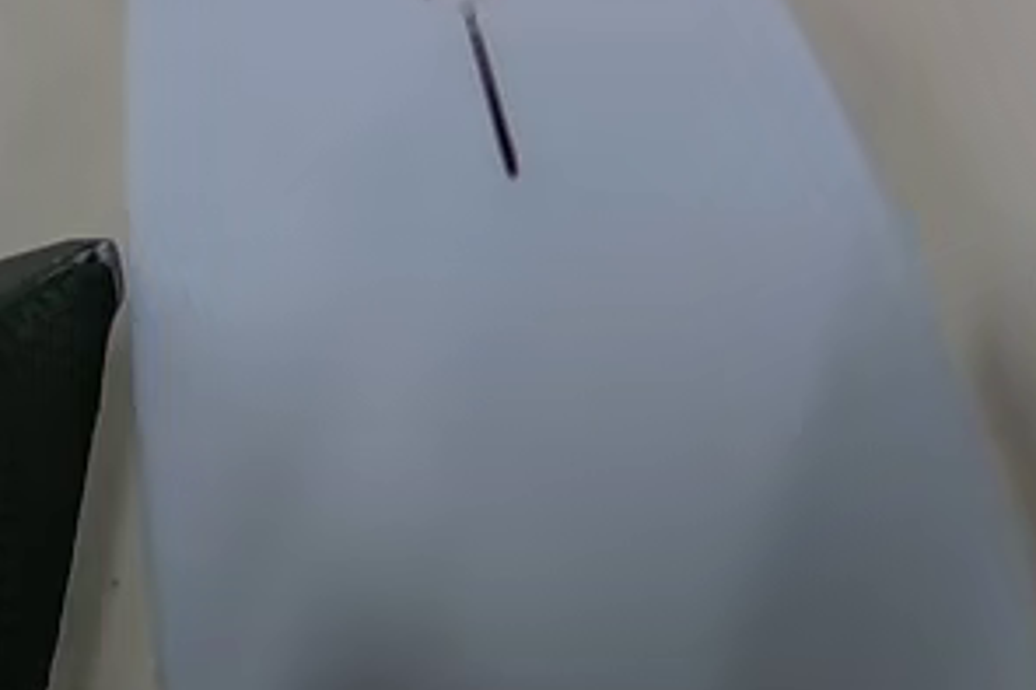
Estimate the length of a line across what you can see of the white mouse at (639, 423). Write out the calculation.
Real span ≈ 5.3 cm
Opposite edges: (146, 435), (972, 416)
Span in the image = √((972 − 146)² + (435 − 416)²) = 826 px
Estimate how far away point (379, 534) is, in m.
0.080
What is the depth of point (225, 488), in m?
0.083
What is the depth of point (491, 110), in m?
0.103
